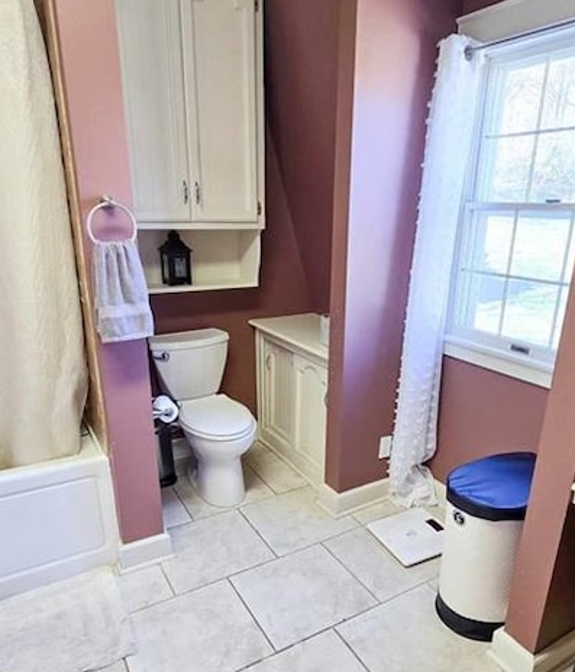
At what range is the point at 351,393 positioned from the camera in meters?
2.18

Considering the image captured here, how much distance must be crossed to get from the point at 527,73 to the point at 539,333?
101cm

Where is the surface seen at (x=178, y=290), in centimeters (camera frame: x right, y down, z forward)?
(-53, -24, 255)

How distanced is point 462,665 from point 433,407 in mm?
986

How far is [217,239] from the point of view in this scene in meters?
2.77

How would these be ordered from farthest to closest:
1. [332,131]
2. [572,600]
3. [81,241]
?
1. [332,131]
2. [81,241]
3. [572,600]

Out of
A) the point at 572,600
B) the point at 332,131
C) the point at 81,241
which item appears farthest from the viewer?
the point at 332,131

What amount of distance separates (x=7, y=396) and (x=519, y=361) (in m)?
1.92

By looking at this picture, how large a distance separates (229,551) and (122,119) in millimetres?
1694

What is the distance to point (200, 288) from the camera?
8.52ft

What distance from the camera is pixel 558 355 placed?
1.29m

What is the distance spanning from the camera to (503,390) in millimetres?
1972

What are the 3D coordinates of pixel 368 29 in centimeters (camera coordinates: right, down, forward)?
(31, -115, 175)

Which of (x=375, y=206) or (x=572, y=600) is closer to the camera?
(x=572, y=600)

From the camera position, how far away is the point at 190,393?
2599 mm

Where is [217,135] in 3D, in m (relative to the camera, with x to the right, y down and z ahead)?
(-0.32, -0.97, 2.35)

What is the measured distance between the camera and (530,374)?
184 cm

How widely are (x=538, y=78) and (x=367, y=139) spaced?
0.68m

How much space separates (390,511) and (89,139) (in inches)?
77.4

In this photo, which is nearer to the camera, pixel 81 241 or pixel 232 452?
pixel 81 241

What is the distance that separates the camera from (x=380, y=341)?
218 centimetres

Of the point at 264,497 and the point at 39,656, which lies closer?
the point at 39,656

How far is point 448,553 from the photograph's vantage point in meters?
1.68
